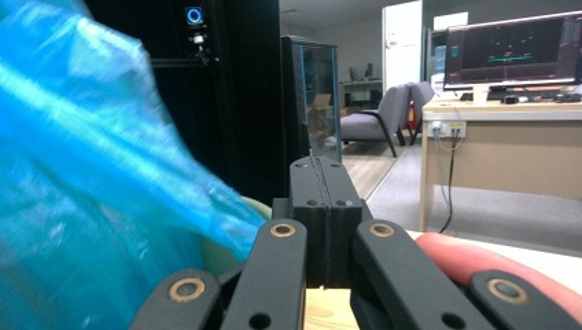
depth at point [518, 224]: 1737 millimetres
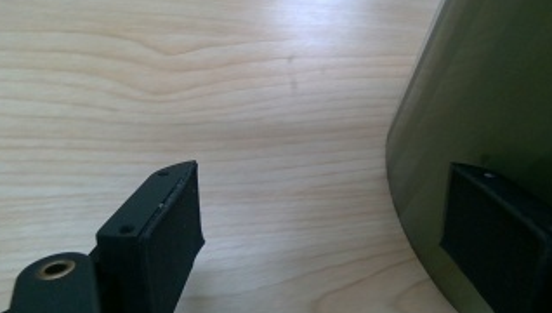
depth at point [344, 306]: 125 millimetres
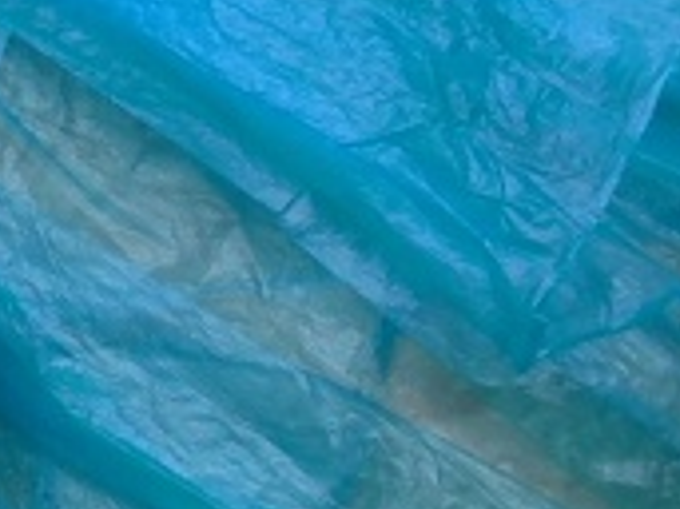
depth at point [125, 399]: 91 millimetres
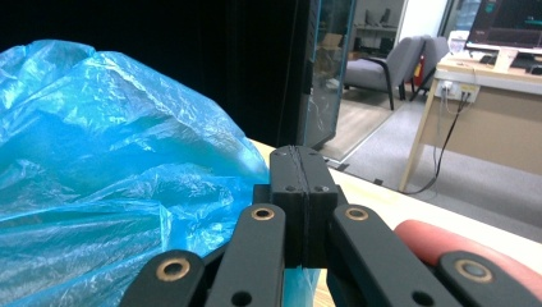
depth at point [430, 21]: 4051 millimetres
